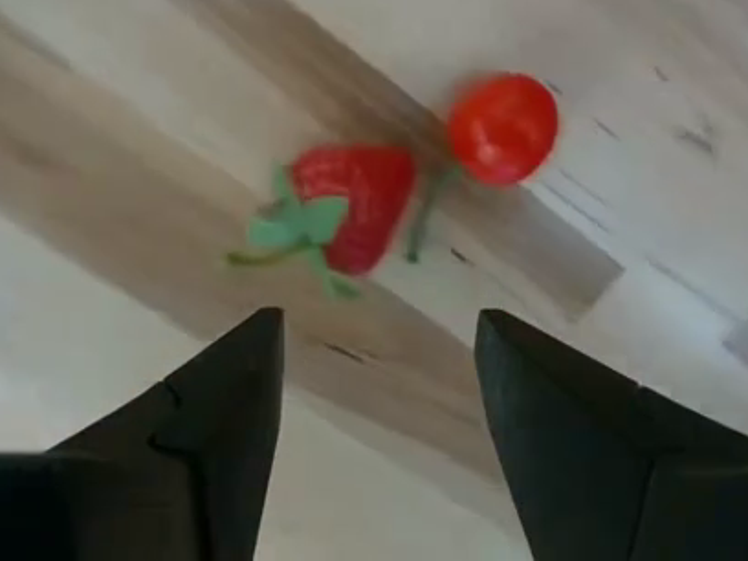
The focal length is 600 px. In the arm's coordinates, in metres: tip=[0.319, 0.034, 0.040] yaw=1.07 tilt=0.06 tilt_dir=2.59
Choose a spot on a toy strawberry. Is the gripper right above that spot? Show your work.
Toy strawberry: at (352, 215)
Going straight down, the gripper lands at: (376, 255)
Offset right in the picture ≈ -0.007 m
Offset up in the picture ≈ 0.012 m
Picture right, in the arm's axes = (cos(yaw), sin(yaw)) = (cos(1.07), sin(1.07)) = (0.480, 0.877)
Picture up, in the arm's axes = (-sin(yaw), cos(yaw)) = (-0.877, 0.480)
Move = offset right × picture right + offset up × picture up = -0.007 × (0.480, 0.877) + 0.012 × (-0.877, 0.480) = (-0.014, 0.000) m
New position = tip + move = (0.319, 0.034) + (-0.014, 0.000) = (0.305, 0.034) m
Distance to move = √((-0.014)² + 0.000²) = 0.014 m
Lined up (within 0.02 m)? 0.014 < 0.02, so yes
